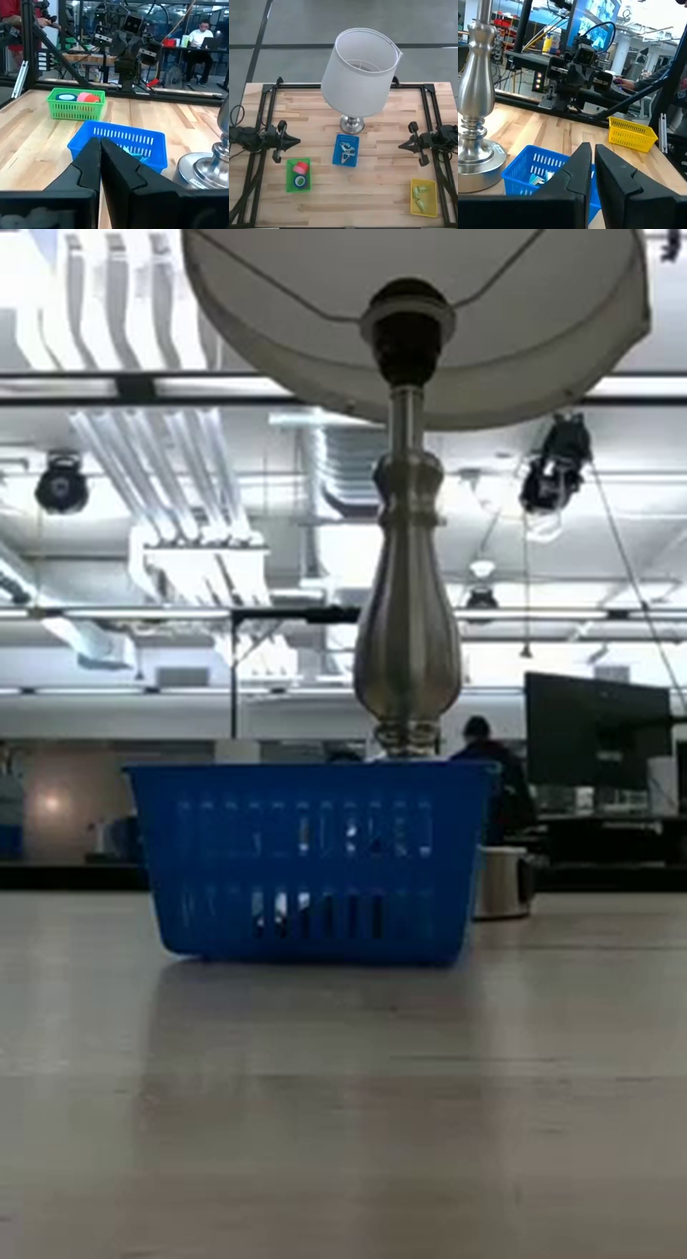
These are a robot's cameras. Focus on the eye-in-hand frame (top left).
Operator: Exceeds 2.7in in width: the green bin seen at (x=76, y=104)?
Robot: yes
